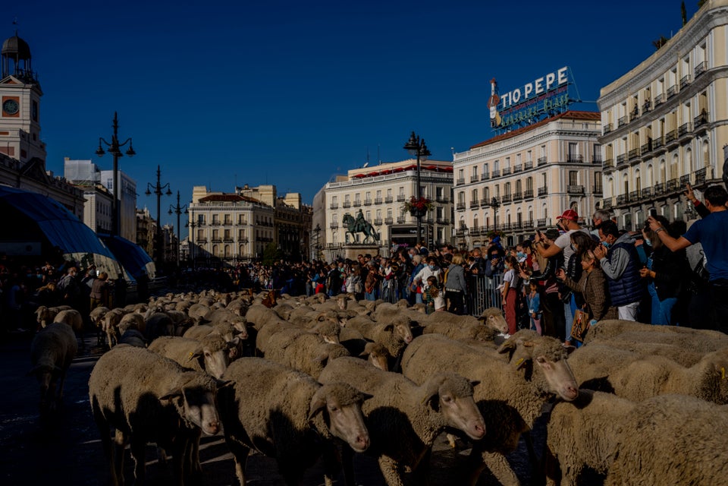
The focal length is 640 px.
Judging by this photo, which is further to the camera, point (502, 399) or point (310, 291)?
point (310, 291)

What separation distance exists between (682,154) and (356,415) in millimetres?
40926

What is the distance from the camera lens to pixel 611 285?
8.21 meters

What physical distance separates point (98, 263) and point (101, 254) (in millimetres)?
779

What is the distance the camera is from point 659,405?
156 inches

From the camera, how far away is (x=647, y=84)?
44.6 metres

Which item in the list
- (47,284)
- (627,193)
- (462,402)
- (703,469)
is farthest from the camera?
(627,193)

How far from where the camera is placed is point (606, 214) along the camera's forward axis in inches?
376

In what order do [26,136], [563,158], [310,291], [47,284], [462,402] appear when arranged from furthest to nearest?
1. [26,136]
2. [563,158]
3. [310,291]
4. [47,284]
5. [462,402]

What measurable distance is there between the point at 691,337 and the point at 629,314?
59.8 inches

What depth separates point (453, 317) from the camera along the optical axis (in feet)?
34.9

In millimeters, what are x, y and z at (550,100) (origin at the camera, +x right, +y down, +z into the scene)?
(18647, -14241, 64188)

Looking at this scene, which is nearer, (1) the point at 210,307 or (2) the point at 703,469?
(2) the point at 703,469

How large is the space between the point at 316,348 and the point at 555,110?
60708 mm

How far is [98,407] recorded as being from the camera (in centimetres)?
631

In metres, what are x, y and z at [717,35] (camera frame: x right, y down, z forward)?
(19.45, -11.43, 35.31)

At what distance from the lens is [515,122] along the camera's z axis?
68.8 metres

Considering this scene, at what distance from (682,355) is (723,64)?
1385 inches

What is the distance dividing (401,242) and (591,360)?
4272 centimetres

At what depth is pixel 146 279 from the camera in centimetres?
2770

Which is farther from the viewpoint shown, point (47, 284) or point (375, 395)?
point (47, 284)

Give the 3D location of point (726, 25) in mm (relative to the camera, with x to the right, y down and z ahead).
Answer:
(19688, -11813, 34844)

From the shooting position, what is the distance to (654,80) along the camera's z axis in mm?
43688
